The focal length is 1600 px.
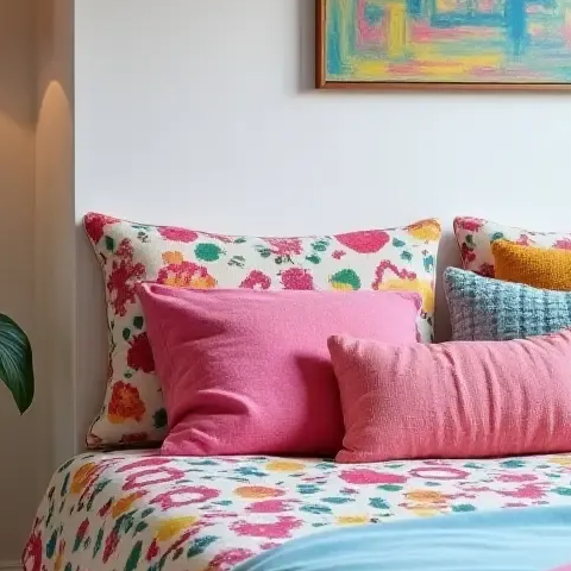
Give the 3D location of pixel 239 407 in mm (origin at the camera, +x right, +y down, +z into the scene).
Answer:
(-83, 221, 2913)

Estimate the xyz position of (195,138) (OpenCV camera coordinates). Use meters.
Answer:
(-0.19, -0.31, 3.33)

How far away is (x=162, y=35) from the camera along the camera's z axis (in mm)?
3305

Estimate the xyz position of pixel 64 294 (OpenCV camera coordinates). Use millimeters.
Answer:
(-466, 19, 3380)

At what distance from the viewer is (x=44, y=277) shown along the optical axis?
3.62m

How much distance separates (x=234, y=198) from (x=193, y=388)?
549 mm

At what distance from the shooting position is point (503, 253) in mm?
3339

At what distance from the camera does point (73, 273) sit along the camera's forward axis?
329 centimetres

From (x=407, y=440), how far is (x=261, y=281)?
51cm

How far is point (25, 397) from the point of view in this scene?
3.18 meters

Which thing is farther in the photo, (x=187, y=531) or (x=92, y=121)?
(x=92, y=121)

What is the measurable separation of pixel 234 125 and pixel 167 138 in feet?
0.48

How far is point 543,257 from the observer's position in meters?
3.32

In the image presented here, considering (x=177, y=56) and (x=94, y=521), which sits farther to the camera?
(x=177, y=56)

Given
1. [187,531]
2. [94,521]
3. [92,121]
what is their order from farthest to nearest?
[92,121], [94,521], [187,531]

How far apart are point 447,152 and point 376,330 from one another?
1.97 ft

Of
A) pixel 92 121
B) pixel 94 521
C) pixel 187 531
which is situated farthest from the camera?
pixel 92 121

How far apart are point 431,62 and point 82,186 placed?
797 millimetres

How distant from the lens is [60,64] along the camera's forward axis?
11.2ft

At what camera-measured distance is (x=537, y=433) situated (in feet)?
9.57

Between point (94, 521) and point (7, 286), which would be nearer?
point (94, 521)

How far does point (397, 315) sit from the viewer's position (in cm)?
311

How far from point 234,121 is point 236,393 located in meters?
0.69
